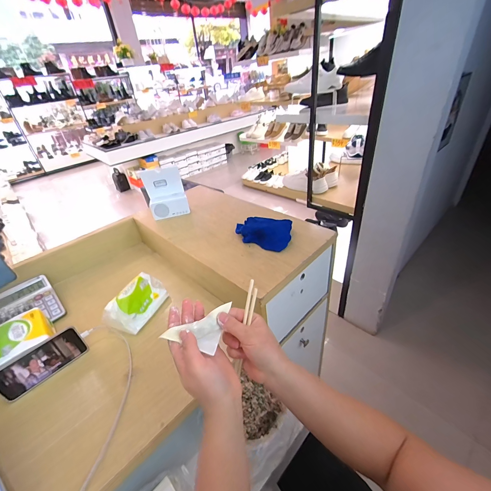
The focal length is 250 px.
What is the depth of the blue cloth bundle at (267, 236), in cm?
65.1
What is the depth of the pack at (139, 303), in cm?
61.4
